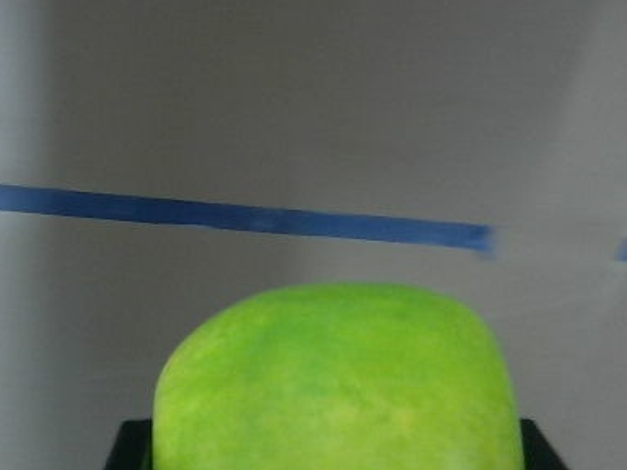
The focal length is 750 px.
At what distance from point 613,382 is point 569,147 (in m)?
0.10

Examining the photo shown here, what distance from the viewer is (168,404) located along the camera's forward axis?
0.15 m

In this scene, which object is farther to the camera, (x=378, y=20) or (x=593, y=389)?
(x=593, y=389)

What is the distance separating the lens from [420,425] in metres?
0.14

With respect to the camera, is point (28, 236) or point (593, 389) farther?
point (593, 389)

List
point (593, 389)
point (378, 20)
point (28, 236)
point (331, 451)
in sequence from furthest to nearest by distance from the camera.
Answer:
1. point (593, 389)
2. point (28, 236)
3. point (378, 20)
4. point (331, 451)

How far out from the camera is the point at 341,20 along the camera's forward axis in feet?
0.73

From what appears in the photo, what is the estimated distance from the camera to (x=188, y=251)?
0.830 feet

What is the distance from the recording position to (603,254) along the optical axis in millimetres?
269

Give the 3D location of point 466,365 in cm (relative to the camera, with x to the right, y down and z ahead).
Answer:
(3.1, 2.6, 15.9)

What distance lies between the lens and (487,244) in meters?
0.26

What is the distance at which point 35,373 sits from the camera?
26.8 centimetres

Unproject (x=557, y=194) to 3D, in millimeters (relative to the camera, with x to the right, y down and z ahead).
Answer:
(81, -14, 257)

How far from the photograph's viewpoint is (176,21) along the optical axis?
0.22 meters

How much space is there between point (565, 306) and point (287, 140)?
0.12 meters

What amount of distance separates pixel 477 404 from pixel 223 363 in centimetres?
5.0

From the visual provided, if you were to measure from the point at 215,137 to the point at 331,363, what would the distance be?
110mm

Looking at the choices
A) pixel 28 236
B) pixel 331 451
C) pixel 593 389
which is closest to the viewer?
pixel 331 451

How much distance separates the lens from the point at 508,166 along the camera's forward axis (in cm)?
25.1

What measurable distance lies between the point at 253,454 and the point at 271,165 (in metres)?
0.12

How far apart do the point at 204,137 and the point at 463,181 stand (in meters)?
0.09

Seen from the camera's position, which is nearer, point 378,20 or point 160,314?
point 378,20

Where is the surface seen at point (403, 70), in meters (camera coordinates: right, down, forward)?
(0.028, -0.051, 0.233)
